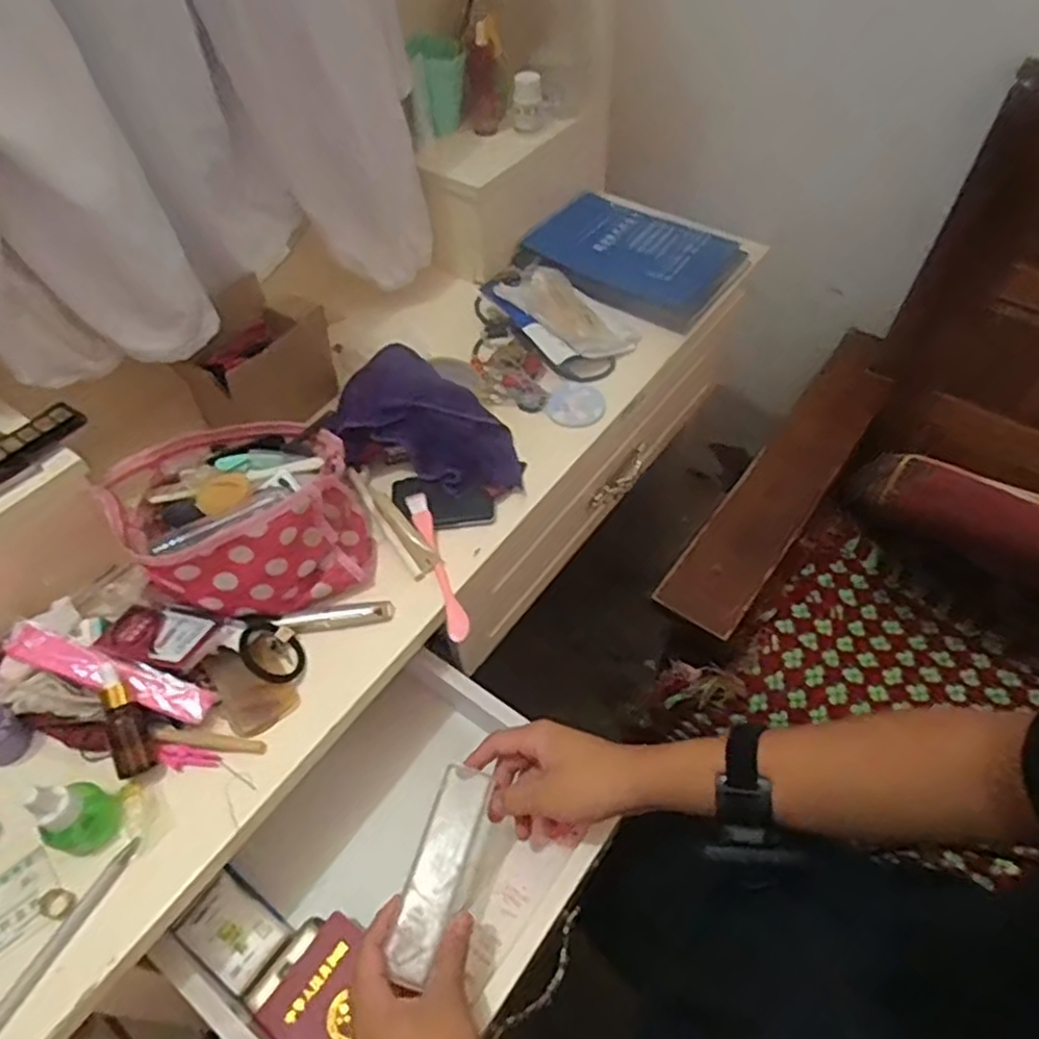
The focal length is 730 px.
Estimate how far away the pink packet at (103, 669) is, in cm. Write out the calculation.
Opposite edges: (9, 638), (210, 711)
Physical size: about 16.2 cm
Apparent size = sqrt((210 - 9)^2 + (711 - 638)^2) = 214 px
Depth = focal length * physical size / apparent size = 730 * 16.2 / 214 = 55.3 cm
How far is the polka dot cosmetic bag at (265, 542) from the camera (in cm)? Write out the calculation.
Opposite edges: (106, 519), (368, 519)
Physical size: about 21.9 cm
Apparent size = 368 - 106 = 262 px
Depth = focal length * physical size / apparent size = 730 * 21.9 / 262 = 61.0 cm
